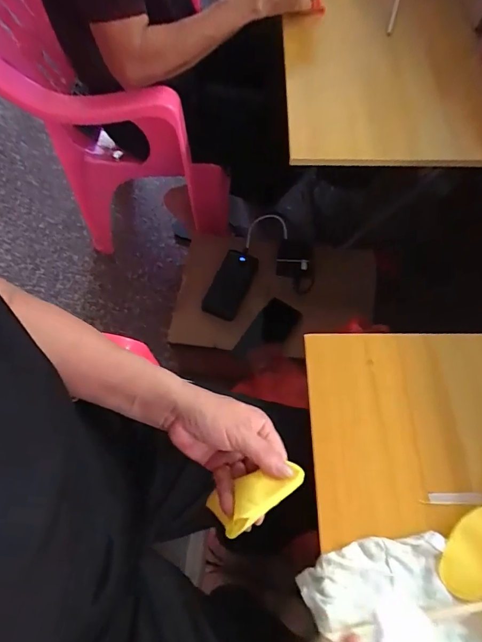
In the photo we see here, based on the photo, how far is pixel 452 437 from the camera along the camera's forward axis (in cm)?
46.2

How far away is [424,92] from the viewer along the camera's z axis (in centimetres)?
106.2

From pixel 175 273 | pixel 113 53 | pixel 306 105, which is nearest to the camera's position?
pixel 113 53

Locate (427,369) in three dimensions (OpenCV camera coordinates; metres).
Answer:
(0.213, 0.056, 0.471)

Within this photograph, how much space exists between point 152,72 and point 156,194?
1.777ft

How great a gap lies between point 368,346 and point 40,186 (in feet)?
3.85

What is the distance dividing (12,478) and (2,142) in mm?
1454

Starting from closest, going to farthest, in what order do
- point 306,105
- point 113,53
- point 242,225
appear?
point 113,53, point 306,105, point 242,225

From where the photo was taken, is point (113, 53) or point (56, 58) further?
point (56, 58)

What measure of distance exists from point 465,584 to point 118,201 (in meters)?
1.20

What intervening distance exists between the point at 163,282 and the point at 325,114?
59.7 centimetres

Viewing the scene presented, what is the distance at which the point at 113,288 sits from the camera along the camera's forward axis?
110.5cm

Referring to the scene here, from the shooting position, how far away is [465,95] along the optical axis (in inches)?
41.11

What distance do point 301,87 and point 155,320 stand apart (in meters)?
0.65

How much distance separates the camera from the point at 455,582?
0.38 m

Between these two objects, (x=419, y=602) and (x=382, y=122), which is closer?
(x=419, y=602)

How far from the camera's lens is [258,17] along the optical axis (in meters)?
0.66

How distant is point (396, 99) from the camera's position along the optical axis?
3.510 ft

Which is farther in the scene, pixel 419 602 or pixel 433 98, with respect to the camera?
pixel 433 98

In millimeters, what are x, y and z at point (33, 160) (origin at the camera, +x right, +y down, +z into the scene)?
(-663, -511, 1294)

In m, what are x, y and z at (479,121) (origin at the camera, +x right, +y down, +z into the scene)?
(0.623, -0.520, 1.090)

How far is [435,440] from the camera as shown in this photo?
18.33 inches

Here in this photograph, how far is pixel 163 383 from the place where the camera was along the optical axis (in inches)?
15.08
